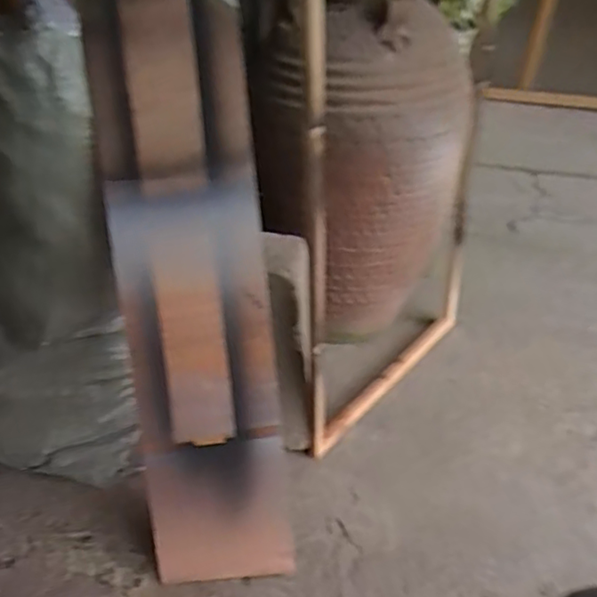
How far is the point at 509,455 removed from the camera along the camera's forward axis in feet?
3.511

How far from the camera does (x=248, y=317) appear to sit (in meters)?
0.807

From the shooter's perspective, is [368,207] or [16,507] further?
[368,207]

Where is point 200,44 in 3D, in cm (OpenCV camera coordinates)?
(-11.5, -29.1, 76.0)

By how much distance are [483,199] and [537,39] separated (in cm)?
109.5

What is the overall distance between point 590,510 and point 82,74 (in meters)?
0.913

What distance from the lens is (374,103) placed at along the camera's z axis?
0.974 m

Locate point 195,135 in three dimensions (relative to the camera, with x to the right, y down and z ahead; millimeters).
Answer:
(-123, -191, 769)

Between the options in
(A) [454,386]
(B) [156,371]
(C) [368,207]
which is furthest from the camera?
(A) [454,386]

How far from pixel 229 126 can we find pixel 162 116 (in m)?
0.080

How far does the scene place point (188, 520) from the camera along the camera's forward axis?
83.3 cm

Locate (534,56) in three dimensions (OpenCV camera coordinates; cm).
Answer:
(87.3, -89.8, 258.5)

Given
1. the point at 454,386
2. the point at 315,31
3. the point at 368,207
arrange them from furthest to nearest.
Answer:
the point at 454,386, the point at 368,207, the point at 315,31

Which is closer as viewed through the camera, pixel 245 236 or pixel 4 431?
pixel 245 236

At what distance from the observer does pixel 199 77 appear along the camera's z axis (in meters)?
0.754

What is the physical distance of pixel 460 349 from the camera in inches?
50.45

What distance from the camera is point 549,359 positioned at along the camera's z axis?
1.266m

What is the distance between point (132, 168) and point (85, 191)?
0.316ft

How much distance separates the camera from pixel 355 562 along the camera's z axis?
873 millimetres

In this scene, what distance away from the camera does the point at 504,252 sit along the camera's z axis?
1.594 m

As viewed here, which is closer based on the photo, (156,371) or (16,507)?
(156,371)

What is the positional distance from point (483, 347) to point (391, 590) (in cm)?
57.7

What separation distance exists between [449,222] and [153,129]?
647 millimetres
